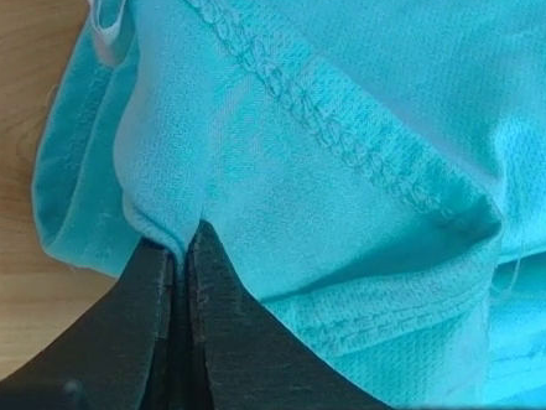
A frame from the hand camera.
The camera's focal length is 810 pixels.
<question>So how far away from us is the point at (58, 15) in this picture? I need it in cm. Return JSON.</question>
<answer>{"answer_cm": 22.4}</answer>
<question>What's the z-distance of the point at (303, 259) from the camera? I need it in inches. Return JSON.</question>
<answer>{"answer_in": 6.5}</answer>
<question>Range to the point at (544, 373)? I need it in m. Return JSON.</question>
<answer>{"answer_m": 0.291}</answer>
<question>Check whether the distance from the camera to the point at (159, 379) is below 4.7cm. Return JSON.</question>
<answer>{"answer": false}</answer>
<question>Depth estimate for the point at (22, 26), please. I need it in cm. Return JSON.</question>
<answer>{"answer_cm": 22.1}</answer>
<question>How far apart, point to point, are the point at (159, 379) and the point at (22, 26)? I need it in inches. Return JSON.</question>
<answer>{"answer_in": 6.6}</answer>
